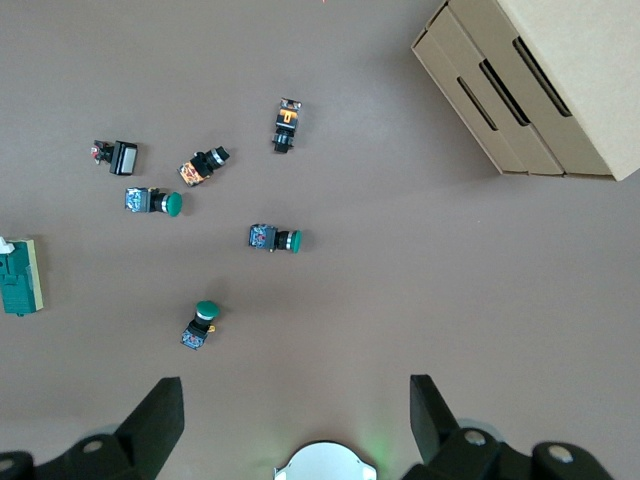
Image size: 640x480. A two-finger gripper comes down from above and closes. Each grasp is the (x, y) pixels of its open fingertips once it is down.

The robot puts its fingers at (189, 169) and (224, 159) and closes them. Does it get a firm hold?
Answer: No

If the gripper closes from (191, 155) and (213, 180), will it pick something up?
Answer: Yes

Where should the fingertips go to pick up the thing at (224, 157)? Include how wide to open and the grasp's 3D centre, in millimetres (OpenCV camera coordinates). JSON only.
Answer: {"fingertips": [[194, 149], [218, 178]], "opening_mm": 57, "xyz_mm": [-180, -120, 600]}

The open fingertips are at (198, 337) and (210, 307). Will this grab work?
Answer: No

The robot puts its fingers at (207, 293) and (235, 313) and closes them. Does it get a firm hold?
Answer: No

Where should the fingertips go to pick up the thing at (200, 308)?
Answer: [[188, 314], [220, 330]]

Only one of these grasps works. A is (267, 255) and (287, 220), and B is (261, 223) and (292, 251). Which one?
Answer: A

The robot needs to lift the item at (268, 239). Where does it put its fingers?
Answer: [[274, 253], [279, 219]]

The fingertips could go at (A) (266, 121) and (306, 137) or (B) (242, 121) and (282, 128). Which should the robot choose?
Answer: A

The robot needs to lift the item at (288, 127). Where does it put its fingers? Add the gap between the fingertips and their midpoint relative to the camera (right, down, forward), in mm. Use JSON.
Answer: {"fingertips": [[271, 124], [302, 131]], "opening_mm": 49, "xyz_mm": [-53, -172, 587]}

